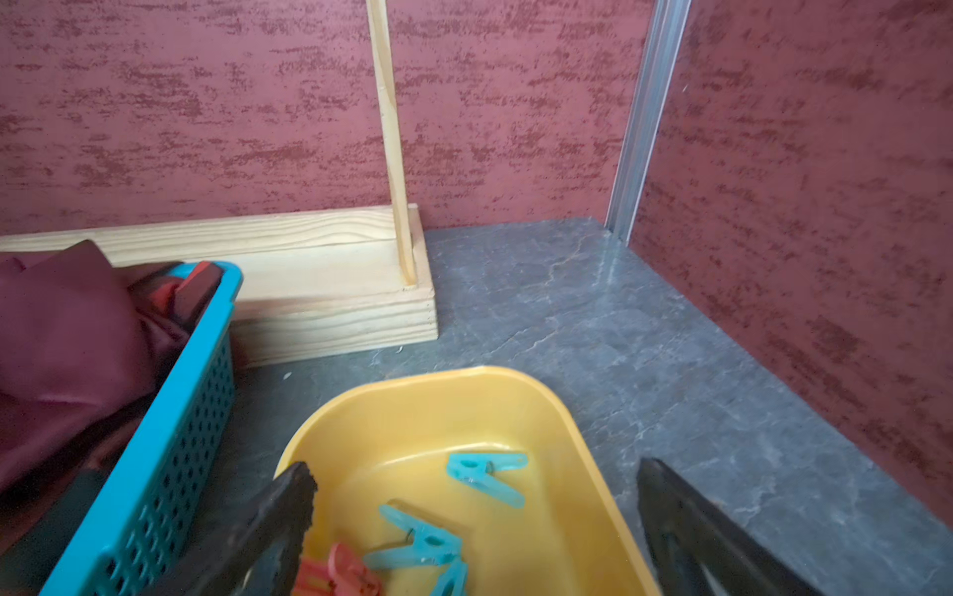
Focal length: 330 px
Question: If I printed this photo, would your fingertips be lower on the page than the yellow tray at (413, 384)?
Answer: yes

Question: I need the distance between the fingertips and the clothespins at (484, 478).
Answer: ~5.6 inches

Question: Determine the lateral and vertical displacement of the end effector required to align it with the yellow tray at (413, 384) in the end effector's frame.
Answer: 1.5 inches to the left, 2.4 inches down

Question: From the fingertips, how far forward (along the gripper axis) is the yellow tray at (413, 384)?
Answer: ~4.2 inches

